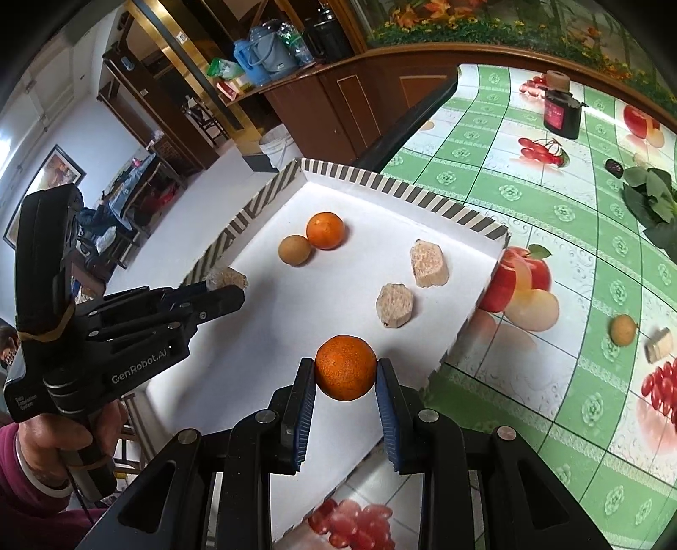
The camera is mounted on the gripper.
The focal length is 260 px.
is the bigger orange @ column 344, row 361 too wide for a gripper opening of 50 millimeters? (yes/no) No.
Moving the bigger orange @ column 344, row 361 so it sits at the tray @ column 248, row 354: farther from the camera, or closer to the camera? Farther.
